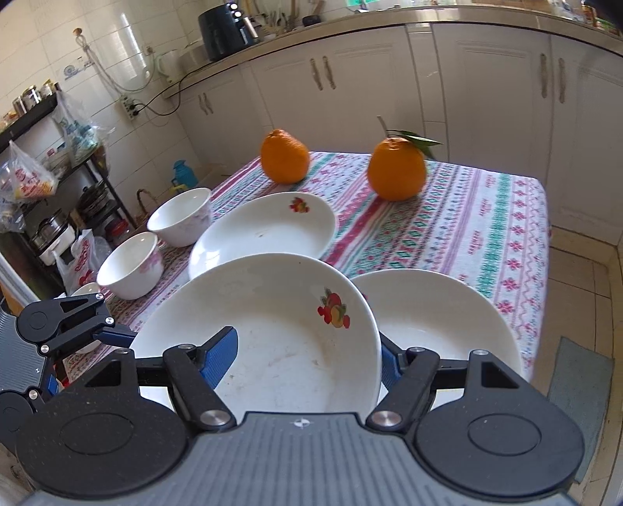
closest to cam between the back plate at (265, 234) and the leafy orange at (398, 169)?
the leafy orange
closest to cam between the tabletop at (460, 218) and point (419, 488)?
point (419, 488)
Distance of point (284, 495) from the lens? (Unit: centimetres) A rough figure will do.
4 centimetres
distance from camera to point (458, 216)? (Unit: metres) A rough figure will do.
0.31 metres
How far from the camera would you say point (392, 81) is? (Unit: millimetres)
823 millimetres
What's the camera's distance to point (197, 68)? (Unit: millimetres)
1354 millimetres
